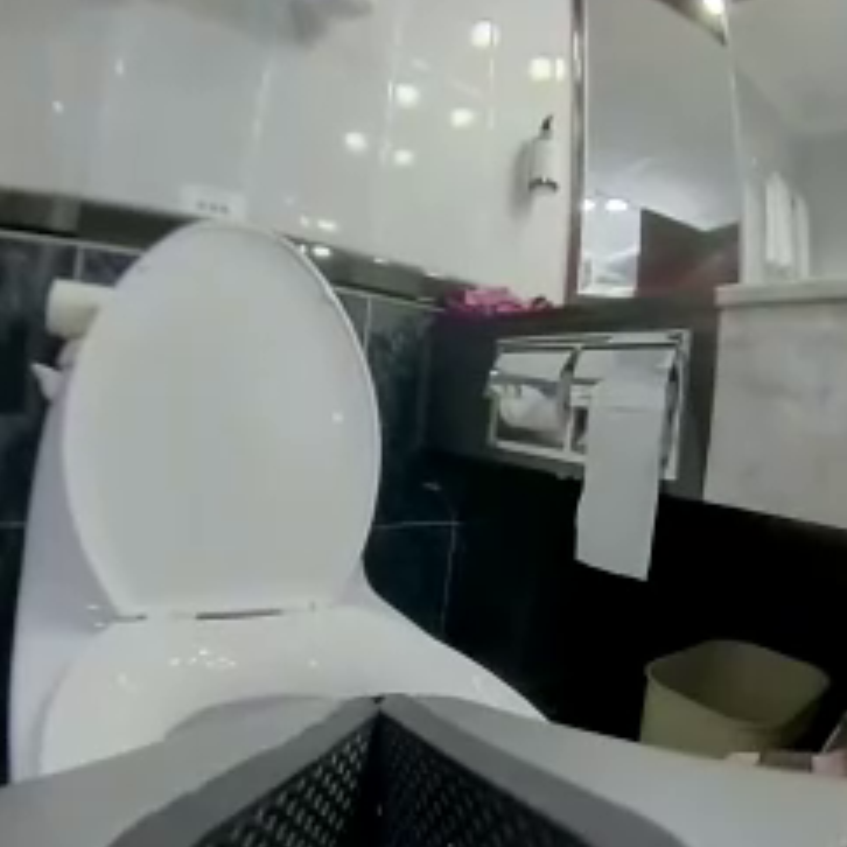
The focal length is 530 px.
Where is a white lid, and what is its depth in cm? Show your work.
Position in the image: (222, 439)
Opposite edges: (68, 420), (376, 420)
Apparent span = 376 - 68 = 308 px
True span: about 34.7 cm
Depth = focal length * true span / apparent span = 530 * 34.7 / 308 = 59.7 cm
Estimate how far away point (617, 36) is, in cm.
108.0
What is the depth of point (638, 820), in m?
0.06
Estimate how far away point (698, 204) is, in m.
1.05
